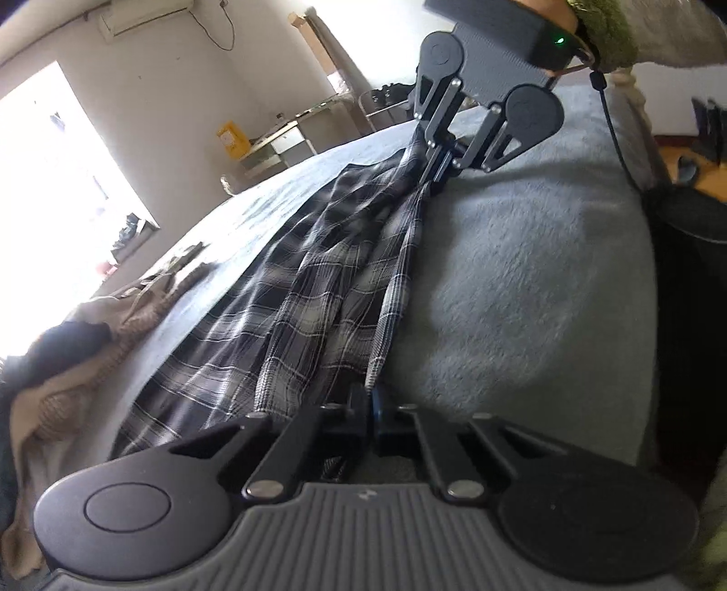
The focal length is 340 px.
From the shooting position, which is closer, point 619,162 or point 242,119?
point 619,162

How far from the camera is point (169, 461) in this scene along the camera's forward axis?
2.49 inches

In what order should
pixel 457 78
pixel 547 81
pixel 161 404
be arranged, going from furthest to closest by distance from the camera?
pixel 161 404 → pixel 457 78 → pixel 547 81

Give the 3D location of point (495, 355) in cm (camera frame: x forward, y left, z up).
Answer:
(14.9, -6.1, -2.0)

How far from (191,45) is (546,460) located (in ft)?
10.15

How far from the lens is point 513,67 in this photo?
160 millimetres

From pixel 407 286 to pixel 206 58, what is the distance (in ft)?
9.47

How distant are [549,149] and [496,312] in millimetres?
223

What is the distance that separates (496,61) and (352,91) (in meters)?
1.97

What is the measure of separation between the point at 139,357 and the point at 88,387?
0.17 m

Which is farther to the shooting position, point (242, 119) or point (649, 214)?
point (242, 119)

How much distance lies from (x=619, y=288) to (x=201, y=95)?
2773mm

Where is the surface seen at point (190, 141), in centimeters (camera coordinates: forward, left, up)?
(197.7, 125.5, 121.7)

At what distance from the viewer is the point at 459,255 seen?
21.7 cm

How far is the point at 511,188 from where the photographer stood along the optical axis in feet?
0.82

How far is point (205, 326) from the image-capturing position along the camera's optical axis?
13.02 inches

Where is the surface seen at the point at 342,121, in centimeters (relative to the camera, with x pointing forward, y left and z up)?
(186.5, 14.0, 116.9)

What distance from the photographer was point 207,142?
2056mm

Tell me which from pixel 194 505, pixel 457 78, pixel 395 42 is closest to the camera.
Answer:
pixel 194 505

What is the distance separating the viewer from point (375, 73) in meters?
1.64

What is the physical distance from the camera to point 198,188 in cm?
208.0

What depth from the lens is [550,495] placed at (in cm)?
5.3

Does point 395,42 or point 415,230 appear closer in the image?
point 415,230
